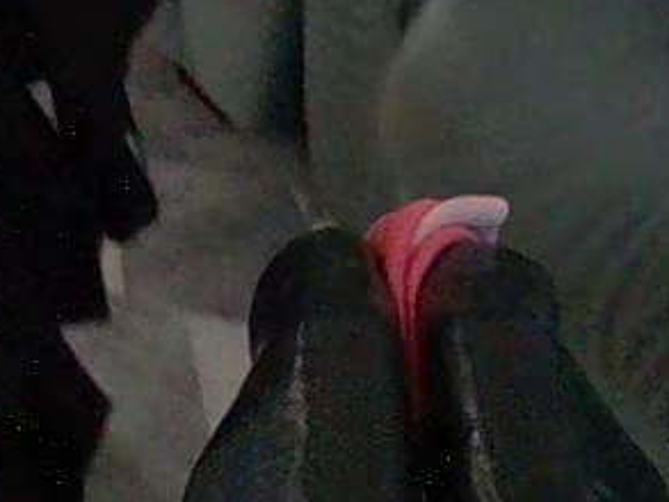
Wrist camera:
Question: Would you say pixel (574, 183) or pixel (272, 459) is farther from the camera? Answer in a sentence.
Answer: Of pixel (574, 183) and pixel (272, 459), the one with the larger depth is pixel (574, 183).

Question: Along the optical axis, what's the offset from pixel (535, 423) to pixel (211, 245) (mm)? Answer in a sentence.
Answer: From the camera, pixel (211, 245) is more distant than pixel (535, 423) by 930 millimetres.

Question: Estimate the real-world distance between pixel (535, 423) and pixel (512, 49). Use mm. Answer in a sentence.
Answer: Pixel (535, 423) and pixel (512, 49) are 598 millimetres apart.

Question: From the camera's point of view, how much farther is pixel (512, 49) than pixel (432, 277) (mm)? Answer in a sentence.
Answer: Seen from the camera, pixel (512, 49) lies further off than pixel (432, 277) by about 550 millimetres.

